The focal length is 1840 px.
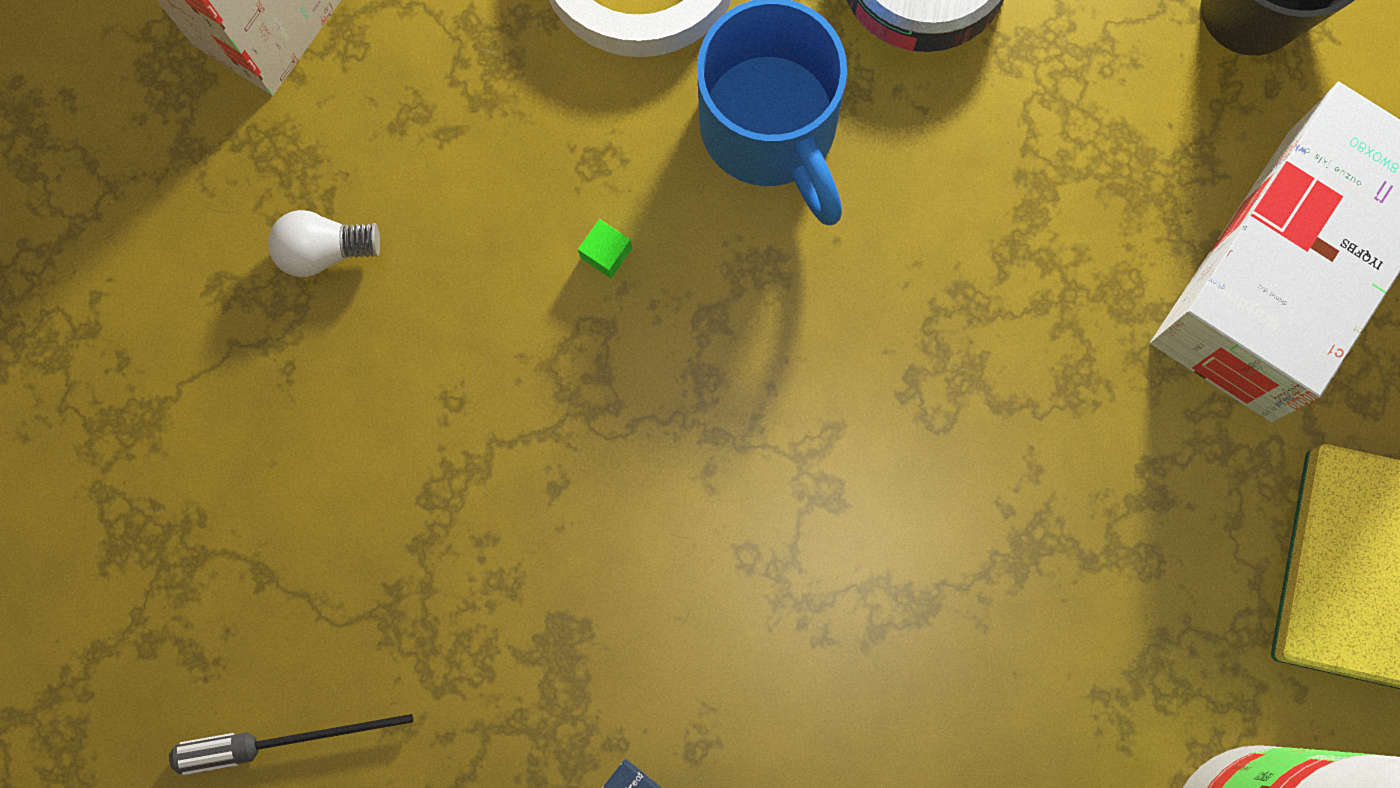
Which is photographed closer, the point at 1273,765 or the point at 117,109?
the point at 1273,765

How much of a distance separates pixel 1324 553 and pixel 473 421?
41.0 centimetres

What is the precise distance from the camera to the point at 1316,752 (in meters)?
0.766

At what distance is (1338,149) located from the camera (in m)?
0.840

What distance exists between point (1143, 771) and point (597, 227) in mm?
368

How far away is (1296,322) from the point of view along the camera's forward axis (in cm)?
82.8

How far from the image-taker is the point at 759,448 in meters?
0.898

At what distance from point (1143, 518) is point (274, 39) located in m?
0.480

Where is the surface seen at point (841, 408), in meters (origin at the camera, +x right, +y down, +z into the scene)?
(0.069, 0.007, 0.900)

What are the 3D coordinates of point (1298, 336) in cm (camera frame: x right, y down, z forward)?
(26.9, -2.6, 82.6)

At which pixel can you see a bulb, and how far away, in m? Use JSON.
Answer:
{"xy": [318, 242], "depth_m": 0.888}

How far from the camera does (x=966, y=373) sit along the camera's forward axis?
903 millimetres

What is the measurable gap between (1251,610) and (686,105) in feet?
1.216

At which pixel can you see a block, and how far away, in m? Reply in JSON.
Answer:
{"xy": [605, 248], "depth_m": 0.896}

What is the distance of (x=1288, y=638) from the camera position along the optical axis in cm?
85.7

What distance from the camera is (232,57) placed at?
0.895 m

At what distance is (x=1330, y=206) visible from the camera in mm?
836

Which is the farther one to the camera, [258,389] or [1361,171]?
[258,389]

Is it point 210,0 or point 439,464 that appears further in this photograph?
point 439,464
